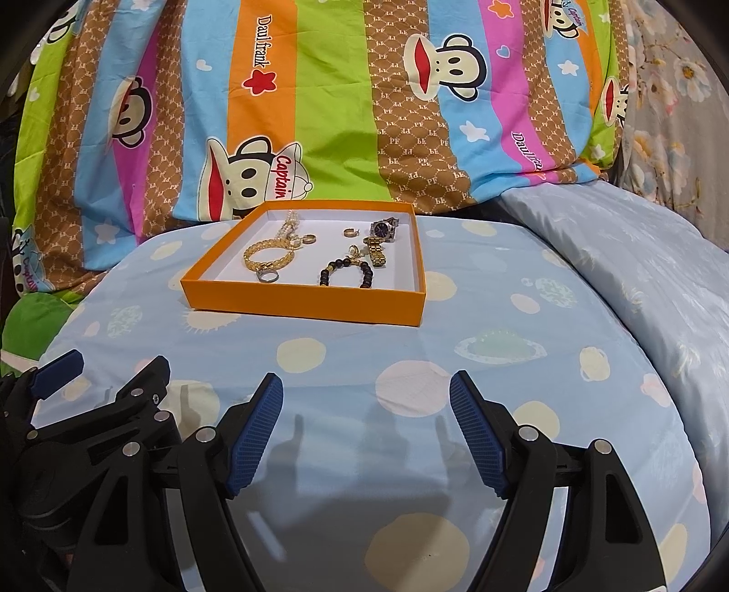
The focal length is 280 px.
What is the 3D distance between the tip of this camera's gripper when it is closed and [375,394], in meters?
0.042

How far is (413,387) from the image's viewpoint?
0.558 feet

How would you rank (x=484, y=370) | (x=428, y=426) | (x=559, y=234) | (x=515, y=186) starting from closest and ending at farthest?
1. (x=428, y=426)
2. (x=484, y=370)
3. (x=559, y=234)
4. (x=515, y=186)

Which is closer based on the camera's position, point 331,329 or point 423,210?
point 331,329

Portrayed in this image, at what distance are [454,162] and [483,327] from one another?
0.362m

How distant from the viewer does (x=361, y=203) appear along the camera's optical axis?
359 mm

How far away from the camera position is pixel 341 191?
0.466 m

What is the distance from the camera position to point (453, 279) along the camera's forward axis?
26.3cm

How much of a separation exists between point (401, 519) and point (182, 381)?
16.9 centimetres

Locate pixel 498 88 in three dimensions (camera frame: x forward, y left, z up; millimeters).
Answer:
(452, -305, 503)

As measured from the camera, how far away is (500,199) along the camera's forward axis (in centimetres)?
42.2

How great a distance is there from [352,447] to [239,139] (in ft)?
1.686

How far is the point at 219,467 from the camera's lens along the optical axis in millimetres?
61

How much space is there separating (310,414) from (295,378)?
2.9 centimetres

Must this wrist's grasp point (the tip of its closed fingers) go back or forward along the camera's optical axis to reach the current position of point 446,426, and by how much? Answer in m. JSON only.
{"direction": "forward", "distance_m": 0.019}

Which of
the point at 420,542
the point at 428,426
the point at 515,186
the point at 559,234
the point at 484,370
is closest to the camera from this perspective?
the point at 420,542

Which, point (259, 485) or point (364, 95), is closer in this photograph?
point (259, 485)

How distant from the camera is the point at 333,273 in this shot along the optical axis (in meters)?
0.273

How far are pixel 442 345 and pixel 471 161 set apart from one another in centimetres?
39.8

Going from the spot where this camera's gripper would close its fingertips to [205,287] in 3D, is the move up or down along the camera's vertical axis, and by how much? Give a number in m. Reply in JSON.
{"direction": "up", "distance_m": 0.053}

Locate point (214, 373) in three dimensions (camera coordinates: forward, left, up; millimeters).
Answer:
(176, 107, -48)

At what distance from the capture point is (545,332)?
0.203 metres

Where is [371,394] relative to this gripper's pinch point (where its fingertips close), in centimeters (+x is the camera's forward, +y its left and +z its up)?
(3.8, -0.2, -1.7)

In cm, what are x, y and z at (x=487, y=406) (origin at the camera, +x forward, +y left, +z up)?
(8.5, -4.1, -3.4)

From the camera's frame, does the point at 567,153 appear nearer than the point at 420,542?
No

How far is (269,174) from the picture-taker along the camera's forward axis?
17.51 inches

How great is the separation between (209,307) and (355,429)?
16.7cm
